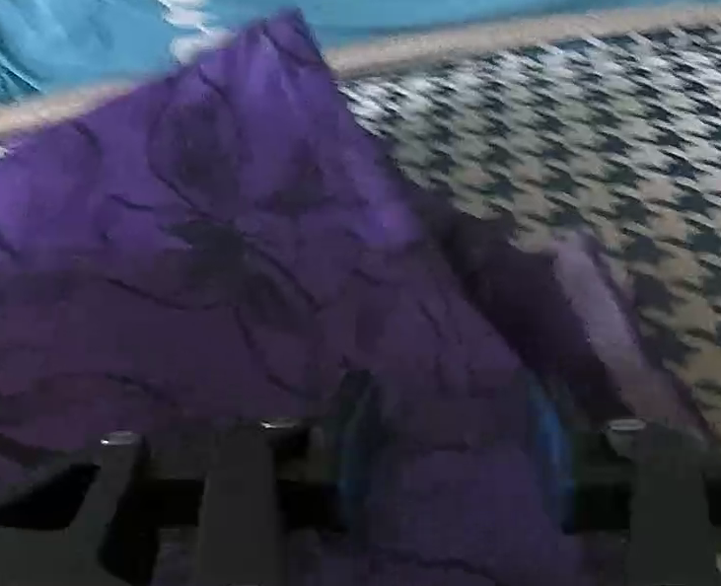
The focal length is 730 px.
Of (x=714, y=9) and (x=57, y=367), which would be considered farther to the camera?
(x=714, y=9)

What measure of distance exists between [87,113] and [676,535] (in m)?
0.268

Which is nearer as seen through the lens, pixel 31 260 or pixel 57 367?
pixel 57 367

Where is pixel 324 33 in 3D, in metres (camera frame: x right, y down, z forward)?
(-0.023, -0.149, 0.405)

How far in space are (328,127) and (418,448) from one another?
0.127 m

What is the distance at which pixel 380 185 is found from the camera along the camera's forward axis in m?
0.236

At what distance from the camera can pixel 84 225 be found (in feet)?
0.811

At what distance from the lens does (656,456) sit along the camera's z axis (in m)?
0.084

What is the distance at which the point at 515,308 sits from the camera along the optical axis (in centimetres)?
19.8

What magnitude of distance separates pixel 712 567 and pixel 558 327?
133mm

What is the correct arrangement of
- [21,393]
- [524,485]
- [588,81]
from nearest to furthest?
[524,485] < [21,393] < [588,81]

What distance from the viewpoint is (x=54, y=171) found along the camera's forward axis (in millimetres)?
260

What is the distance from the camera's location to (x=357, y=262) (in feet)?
0.726

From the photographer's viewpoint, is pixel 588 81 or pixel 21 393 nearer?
pixel 21 393

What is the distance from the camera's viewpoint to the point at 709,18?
0.362 metres

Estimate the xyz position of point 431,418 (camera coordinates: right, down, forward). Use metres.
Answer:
(0.017, 0.032, 0.183)

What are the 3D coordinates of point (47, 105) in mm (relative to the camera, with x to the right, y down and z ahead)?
(-205, -115, 432)

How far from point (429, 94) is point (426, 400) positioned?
0.215 m

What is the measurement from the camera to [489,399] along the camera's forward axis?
7.02 inches

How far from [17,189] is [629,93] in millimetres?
277

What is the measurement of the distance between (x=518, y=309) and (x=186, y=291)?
0.332 feet

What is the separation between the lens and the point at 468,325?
190 mm

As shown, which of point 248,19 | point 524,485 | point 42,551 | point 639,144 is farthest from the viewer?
point 248,19
